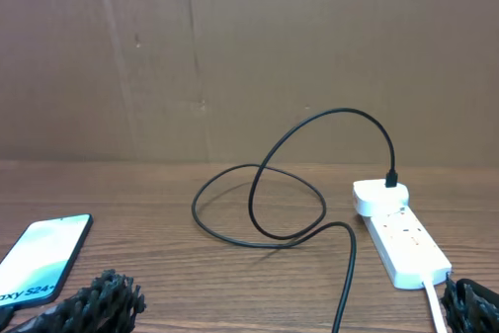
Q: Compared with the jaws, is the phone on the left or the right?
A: Left.
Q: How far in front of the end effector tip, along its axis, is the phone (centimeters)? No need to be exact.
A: Estimated 18 centimeters.
